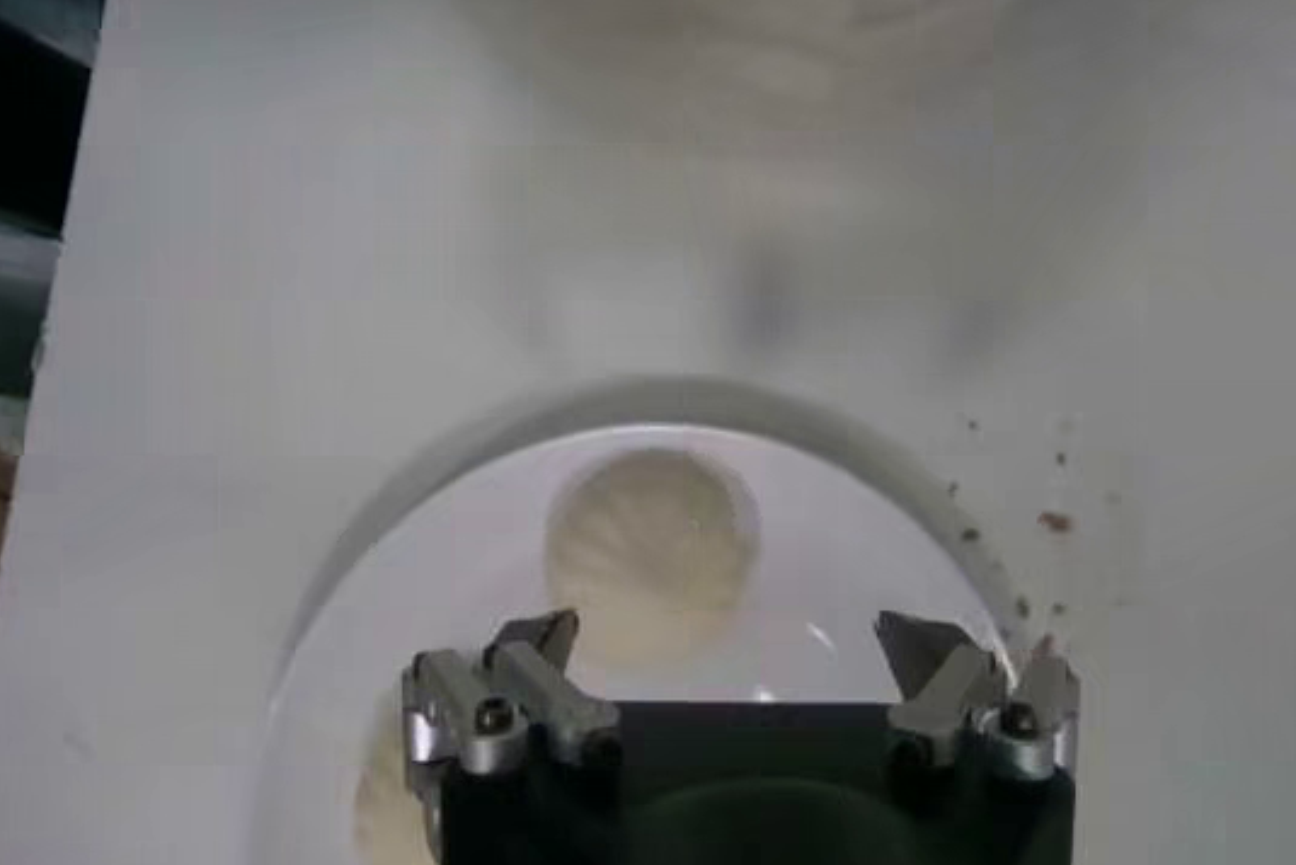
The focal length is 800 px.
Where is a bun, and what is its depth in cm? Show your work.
Position in the image: (652, 536)
Opposite edges: (651, 449), (651, 662)
Size in the image = 662 − 449 = 213 px
Real size ≈ 9.0 cm
Distance = focal length × real size ÷ size in the image = 800 × 9.0 ÷ 213 = 33.8 cm
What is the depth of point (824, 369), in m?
0.350
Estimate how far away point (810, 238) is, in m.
0.354
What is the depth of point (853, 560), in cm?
33.7
